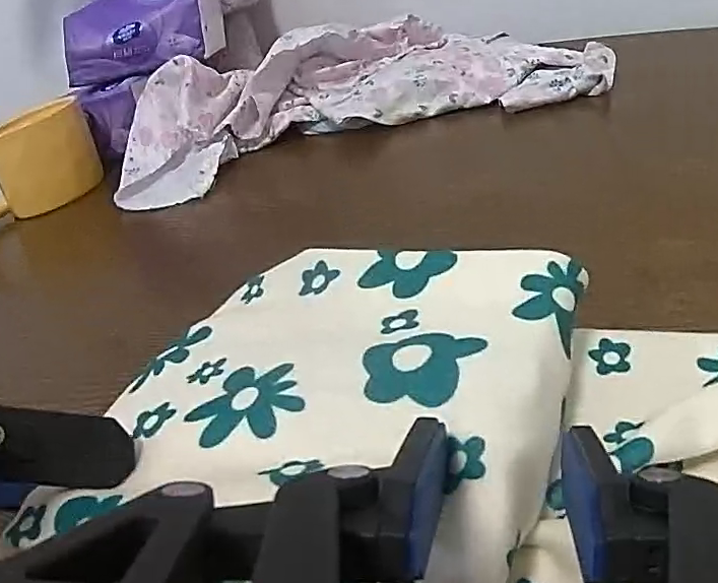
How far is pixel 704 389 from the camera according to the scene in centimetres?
18.4

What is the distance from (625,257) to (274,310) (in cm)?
15.0

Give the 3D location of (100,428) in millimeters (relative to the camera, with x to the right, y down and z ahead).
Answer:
(-71, 37, 195)

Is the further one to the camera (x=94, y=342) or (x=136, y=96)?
(x=136, y=96)

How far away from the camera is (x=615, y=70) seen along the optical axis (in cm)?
55.4

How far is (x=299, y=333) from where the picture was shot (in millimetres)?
218

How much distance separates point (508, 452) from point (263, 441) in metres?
0.065

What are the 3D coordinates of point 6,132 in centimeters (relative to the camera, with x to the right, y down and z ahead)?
(-30.7, -12.9, 59.0)

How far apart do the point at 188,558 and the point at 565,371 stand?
12.3 cm

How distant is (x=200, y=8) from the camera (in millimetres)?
641

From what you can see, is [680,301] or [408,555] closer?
[408,555]

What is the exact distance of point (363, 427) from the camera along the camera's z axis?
6.74 inches

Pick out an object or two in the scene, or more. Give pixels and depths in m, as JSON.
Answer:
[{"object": "cloth", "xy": [407, 376], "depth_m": 0.184}, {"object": "yellow mug", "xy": [34, 158], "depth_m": 0.598}, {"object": "crumpled pink garment", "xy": [375, 80], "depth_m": 0.554}]

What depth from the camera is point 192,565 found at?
0.265 ft

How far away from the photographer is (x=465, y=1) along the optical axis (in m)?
0.732

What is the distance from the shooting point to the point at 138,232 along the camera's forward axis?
19.66 inches

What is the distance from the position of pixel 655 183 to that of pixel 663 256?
0.259ft

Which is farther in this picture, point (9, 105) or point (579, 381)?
point (9, 105)
